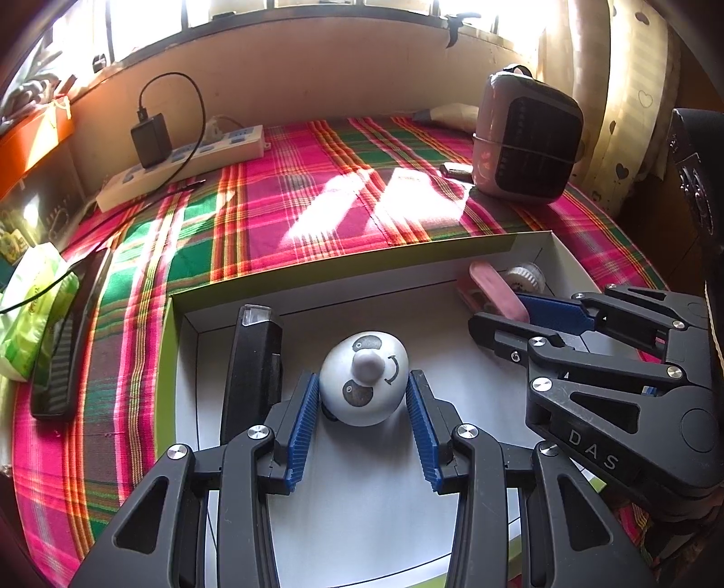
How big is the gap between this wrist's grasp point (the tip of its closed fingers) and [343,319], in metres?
0.036

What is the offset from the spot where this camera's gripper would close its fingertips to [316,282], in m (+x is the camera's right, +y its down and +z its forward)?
(-0.022, -0.047, 0.007)

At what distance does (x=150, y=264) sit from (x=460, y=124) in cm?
46.2

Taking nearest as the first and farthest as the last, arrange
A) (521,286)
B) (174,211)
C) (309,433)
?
(309,433), (521,286), (174,211)

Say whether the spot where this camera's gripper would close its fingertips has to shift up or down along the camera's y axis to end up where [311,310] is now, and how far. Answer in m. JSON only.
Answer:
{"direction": "up", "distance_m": 0.033}

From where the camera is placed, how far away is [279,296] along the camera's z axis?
5.41 inches

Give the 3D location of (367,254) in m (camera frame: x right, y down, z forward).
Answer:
(0.003, -0.026, 0.134)

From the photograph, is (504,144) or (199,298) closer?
(199,298)

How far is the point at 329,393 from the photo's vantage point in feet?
0.361

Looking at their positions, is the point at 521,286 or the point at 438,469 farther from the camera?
the point at 521,286

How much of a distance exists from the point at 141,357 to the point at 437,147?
1.289ft

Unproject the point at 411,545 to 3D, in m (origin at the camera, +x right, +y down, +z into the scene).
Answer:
(0.021, 0.100, 0.084)

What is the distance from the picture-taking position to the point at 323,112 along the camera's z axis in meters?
0.378

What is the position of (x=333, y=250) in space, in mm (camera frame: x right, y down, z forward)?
(-19, -38, 185)

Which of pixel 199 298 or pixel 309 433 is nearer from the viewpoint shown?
pixel 309 433

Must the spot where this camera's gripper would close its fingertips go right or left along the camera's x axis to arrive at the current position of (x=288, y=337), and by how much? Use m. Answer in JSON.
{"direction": "left", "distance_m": 0.038}

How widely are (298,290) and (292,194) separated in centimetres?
13.5

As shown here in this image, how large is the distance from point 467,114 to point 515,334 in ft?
1.344

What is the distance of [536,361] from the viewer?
0.090m

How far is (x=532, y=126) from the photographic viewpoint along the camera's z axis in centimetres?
17.2

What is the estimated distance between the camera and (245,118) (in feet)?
1.128

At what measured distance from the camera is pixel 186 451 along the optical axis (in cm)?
6.3

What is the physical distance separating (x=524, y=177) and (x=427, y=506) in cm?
27.1

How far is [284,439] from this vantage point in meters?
0.074

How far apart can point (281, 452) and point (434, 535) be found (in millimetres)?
79

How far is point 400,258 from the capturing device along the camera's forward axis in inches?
5.60

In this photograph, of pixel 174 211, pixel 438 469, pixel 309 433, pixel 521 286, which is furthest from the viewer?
pixel 174 211
